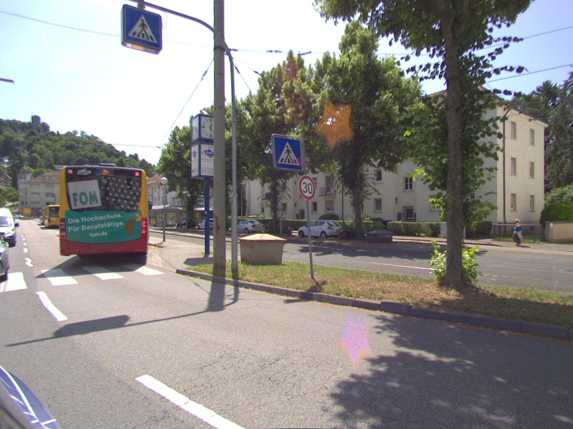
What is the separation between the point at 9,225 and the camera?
22836mm

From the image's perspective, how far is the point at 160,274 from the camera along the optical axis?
9.99 m

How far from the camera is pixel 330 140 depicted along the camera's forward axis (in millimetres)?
23238

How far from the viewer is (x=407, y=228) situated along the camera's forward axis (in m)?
28.9

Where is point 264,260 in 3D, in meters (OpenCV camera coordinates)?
(-0.66, 1.34, 10.85)

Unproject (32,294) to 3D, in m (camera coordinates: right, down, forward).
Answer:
(-5.27, 1.61, 7.69)

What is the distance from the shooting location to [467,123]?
635 centimetres

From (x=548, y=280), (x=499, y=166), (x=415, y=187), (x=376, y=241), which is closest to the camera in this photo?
(x=499, y=166)

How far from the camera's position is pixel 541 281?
9238mm

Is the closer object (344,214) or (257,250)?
(257,250)

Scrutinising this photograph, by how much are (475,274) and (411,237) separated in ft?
72.1

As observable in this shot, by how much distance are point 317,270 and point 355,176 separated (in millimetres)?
14593

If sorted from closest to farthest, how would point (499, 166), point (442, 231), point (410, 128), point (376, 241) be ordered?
point (499, 166) < point (410, 128) < point (376, 241) < point (442, 231)

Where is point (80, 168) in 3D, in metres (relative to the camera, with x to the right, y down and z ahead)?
(-6.41, -1.39, 11.48)

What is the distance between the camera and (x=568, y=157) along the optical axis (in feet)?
127

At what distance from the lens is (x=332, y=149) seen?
2263 centimetres

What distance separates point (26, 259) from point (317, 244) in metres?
14.3

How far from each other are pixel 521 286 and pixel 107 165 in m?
12.7

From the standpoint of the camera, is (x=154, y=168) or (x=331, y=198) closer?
(x=331, y=198)

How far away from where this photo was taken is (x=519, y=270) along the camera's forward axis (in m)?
11.0

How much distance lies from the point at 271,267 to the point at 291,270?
24.3 inches

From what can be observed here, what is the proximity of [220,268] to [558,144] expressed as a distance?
44097 millimetres

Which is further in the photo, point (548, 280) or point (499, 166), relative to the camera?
point (548, 280)
